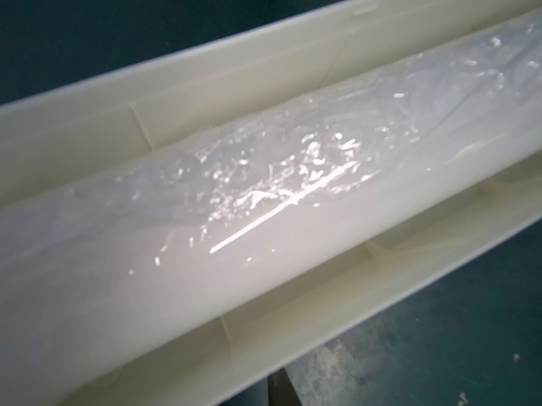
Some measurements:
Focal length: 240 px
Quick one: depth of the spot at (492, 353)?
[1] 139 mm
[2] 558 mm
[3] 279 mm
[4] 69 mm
1
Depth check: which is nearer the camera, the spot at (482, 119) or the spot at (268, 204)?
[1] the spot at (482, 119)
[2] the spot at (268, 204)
2
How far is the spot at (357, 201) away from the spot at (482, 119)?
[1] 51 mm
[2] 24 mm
1
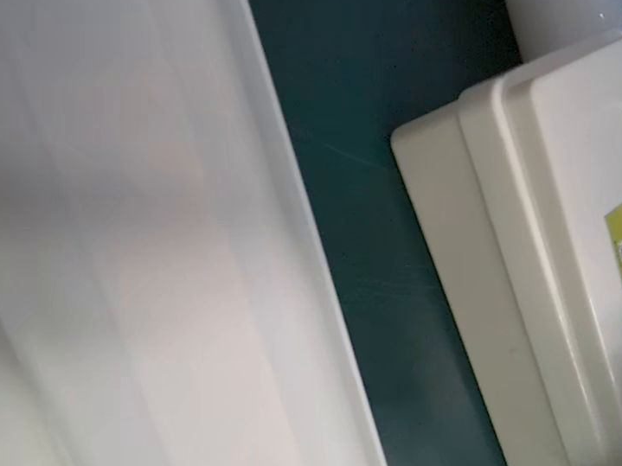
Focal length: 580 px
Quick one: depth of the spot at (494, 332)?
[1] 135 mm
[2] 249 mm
2
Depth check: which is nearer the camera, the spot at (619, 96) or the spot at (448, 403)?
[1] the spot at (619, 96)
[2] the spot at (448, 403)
1
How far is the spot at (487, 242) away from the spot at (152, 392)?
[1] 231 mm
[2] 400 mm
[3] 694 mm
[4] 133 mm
4
